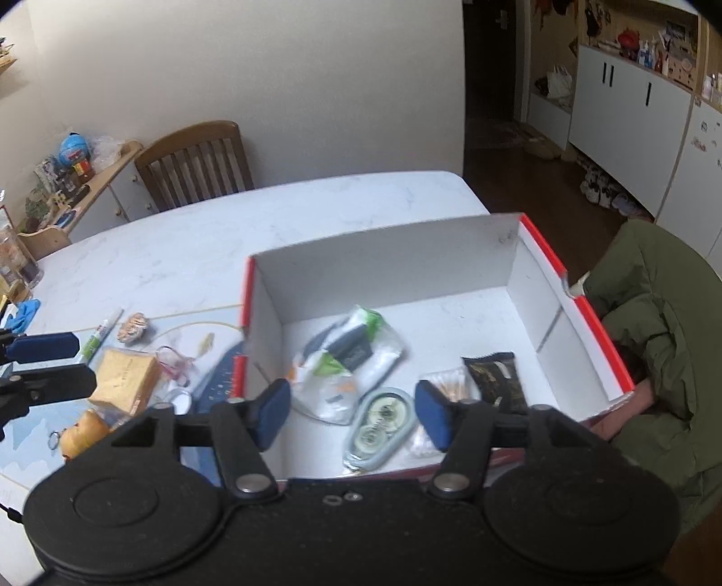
A string stretched from the dark packet @ <494, 378> to the pen @ <102, 336> would measure 530 millimetres.
The z-distance from the camera to the patterned shell-like trinket @ <133, 326> is 386 millimetres.
The camera is separated from the pale green tape dispenser @ <379, 424> by 284 millimetres.
Measured from the camera, the plastic bag @ <347, 355> is 305 millimetres away.
The range offset of the wooden chair @ <194, 162> beyond the yellow block @ <126, 381> is 794 millimetres.
The red-and-white box @ <582, 310> and the patterned shell-like trinket @ <133, 326> sit about 510 millimetres from each other.
By my estimate, pixel <345, 49> is 909 millimetres from the camera.
